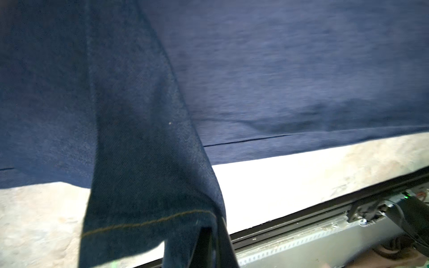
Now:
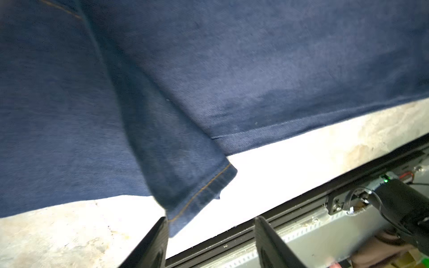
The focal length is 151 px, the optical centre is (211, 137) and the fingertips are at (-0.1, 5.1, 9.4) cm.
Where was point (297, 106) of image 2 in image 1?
[371, 117]
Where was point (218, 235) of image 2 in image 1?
[252, 228]
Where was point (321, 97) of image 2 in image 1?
[390, 111]
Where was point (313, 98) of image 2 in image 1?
[384, 111]
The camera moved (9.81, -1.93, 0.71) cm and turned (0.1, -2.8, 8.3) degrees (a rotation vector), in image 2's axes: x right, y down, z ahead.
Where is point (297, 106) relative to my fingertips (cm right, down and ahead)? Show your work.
Match in image 1: (371, 117)
Lens distortion: small
Without the rotation = (371, 117) rotated by (-0.1, 2.8, -8.3) degrees = (383, 91)
Parallax in x = 383 − 297 = 86 px
Pixels from centre = 383 − 211 = 172 px
Depth = (focal length × move right − pixels from centre × move ahead) / parallax = (151 × 9.81 − 172 × 0.71) / 86 = (1481.31 − 122.12) / 86 = 1359.19 / 86 = 15.8 cm
Right of the camera ≈ 9.1 cm
Down from the camera ≈ -3.0 cm
Offset = (right, down, depth) − fingertips = (9.1, -3.0, 15.8) − (-0.1, 5.1, 9.4) = (9.2, -8.1, 6.4) cm
Between the fingers? no
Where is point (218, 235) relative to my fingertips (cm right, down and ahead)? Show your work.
Match in image 1: (252, 228)
Lens distortion: small
Without the rotation = (252, 228) rotated by (-0.1, 2.8, -8.3) degrees = (273, 222)
Parallax in x = 273 − 218 = 55 px
Pixels from centre = 273 − 211 = 62 px
Depth = (focal length × move right − pixels from centre × move ahead) / parallax = (151 × 9.81 − 62 × 0.71) / 55 = (1481.31 − 44.02) / 55 = 1437.29 / 55 = 26.1 cm
Right of the camera ≈ 1.3 cm
Down from the camera ≈ 15.9 cm
Offset = (right, down, depth) − fingertips = (1.3, 15.9, 26.1) − (-0.1, 5.1, 9.4) = (1.4, 10.8, 16.7) cm
Between the fingers? no
